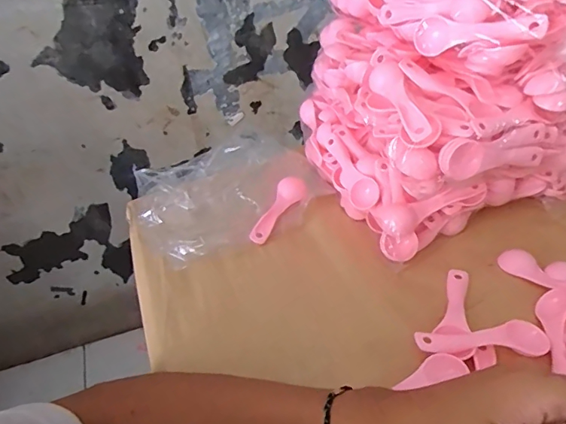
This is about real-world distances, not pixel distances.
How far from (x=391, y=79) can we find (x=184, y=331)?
12.99 inches

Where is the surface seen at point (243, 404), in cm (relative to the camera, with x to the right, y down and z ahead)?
(-2.7, 13.1, 30.9)

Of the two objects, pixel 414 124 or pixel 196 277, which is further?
pixel 196 277

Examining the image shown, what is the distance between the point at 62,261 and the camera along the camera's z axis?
131.4 centimetres

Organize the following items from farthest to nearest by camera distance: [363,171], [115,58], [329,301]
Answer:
[115,58] → [363,171] → [329,301]

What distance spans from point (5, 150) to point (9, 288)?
457 mm

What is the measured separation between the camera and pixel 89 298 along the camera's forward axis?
1.421 m

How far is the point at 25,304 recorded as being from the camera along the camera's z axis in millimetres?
1368

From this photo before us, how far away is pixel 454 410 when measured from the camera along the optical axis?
23.8 cm

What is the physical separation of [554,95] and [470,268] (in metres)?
0.182

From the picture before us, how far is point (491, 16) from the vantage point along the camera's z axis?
0.432 m

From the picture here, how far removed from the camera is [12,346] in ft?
4.686

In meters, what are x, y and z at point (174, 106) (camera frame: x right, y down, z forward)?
(-0.261, -0.255, 1.109)

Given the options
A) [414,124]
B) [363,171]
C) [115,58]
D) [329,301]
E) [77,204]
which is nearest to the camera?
[414,124]

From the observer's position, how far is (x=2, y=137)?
1.056 m

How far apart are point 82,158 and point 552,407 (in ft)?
3.713

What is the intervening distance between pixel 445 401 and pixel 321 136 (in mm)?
392

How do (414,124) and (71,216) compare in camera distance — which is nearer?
(414,124)

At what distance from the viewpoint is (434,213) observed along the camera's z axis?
50.1 centimetres

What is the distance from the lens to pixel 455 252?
1.637 ft

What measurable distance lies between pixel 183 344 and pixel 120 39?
0.780 metres

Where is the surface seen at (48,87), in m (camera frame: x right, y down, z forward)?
(-0.523, -0.277, 1.016)

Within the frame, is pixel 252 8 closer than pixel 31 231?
Yes
